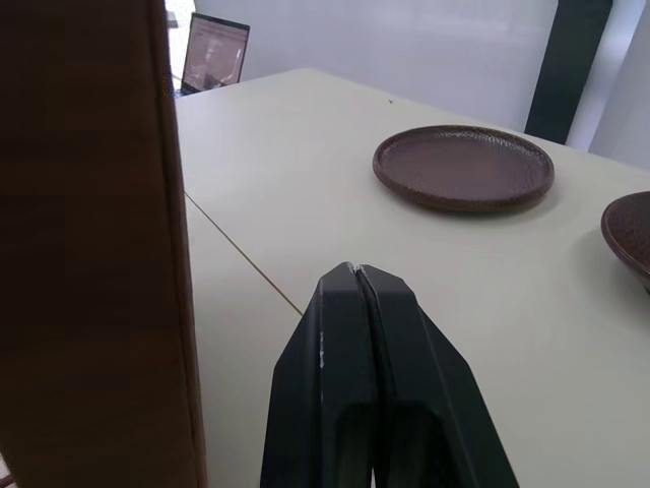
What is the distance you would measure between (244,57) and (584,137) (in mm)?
778

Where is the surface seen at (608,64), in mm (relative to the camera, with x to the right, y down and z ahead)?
(361, -229, 484)

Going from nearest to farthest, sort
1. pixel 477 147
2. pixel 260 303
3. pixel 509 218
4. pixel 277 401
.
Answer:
1. pixel 277 401
2. pixel 260 303
3. pixel 509 218
4. pixel 477 147

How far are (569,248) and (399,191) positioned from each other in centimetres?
14.4

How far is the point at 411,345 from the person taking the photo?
6.4 cm

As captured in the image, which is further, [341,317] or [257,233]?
[257,233]

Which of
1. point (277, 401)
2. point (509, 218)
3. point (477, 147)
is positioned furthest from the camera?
point (477, 147)

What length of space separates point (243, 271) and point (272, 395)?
24.9 cm

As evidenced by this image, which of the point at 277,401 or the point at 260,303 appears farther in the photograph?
the point at 260,303

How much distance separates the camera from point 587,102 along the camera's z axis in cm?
52.2

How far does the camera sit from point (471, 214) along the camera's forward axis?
34.3cm

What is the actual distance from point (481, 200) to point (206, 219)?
24.7 centimetres

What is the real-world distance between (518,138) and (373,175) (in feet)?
0.555

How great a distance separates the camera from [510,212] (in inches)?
13.30

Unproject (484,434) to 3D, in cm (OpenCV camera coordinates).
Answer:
(2.4, 2.8, 5.8)

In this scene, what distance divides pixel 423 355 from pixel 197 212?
35.1cm

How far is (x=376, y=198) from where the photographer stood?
0.371 meters

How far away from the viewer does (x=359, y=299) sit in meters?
0.072

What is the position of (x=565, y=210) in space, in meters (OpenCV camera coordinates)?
(0.208, -0.030, 0.332)

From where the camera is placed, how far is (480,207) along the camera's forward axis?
0.330m

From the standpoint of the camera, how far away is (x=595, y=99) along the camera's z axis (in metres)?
0.512

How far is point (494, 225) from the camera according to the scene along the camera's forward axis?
32.7 cm

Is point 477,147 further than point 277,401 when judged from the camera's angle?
Yes
